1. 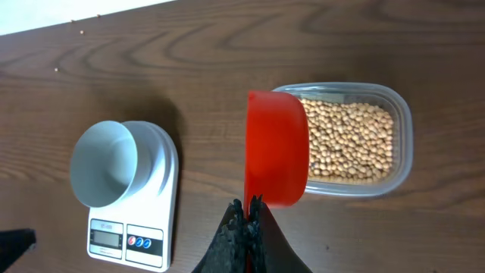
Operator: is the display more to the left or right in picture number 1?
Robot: left
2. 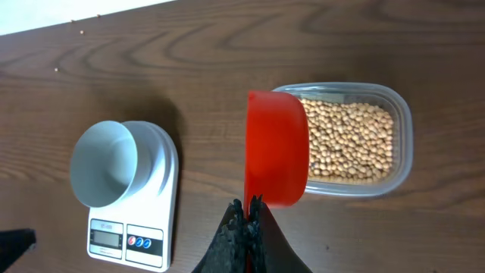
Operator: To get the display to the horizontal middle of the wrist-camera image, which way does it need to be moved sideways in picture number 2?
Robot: right
